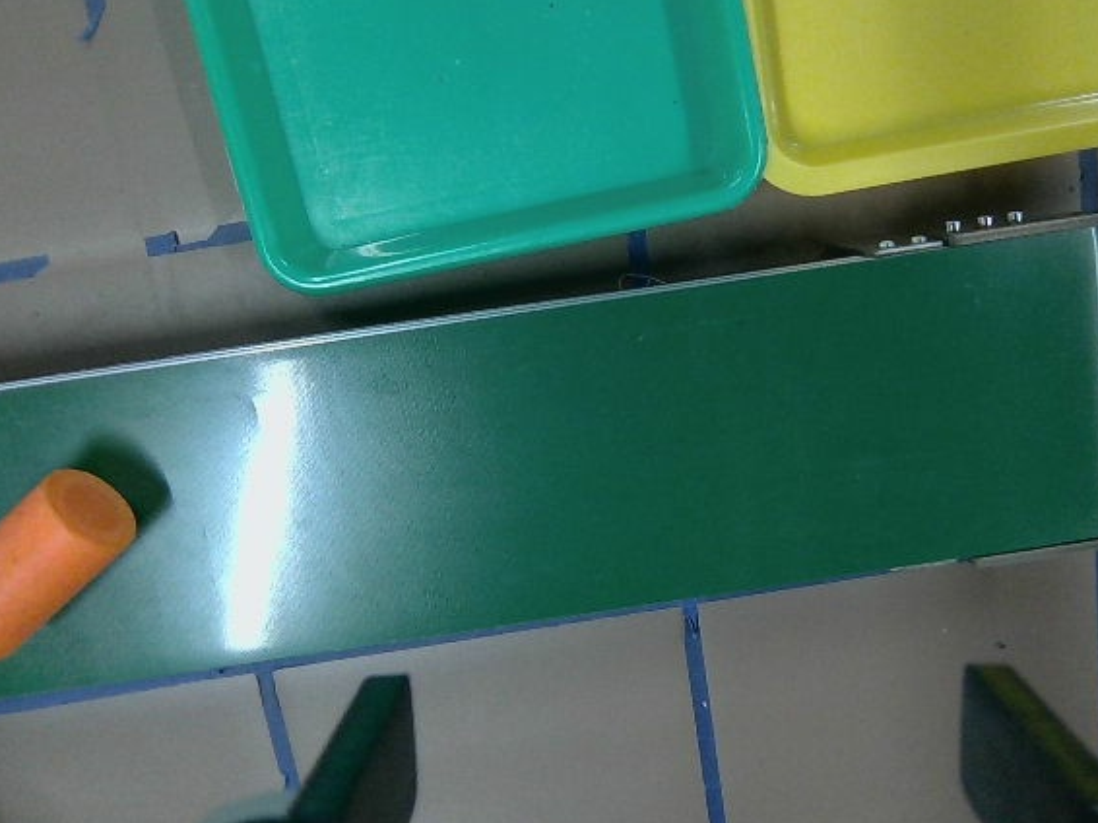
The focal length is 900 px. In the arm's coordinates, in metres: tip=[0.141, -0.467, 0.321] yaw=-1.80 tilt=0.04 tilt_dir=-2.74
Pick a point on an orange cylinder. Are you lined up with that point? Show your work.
Orange cylinder: at (70, 528)
Spot straight below the gripper: (630, 413)
Offset right in the image ≈ -0.245 m
Offset up in the image ≈ -0.040 m
Image right, in the arm's axes = (cos(yaw), sin(yaw)) = (cos(-1.80), sin(-1.80)) = (-0.227, -0.974)
Image up, in the arm's axes = (-sin(yaw), cos(yaw)) = (0.974, -0.227)
Move = offset right × image right + offset up × image up = -0.245 × (-0.227, -0.974) + (-0.040) × (0.974, -0.227) = (0.017, 0.248) m
Target = tip + move = (0.141, -0.467) + (0.017, 0.248) = (0.158, -0.219) m
Length of the move = √(0.017² + 0.248²) = 0.249 m
Lined up (within 0.02 m)? 0.249 ≥ 0.02, so no
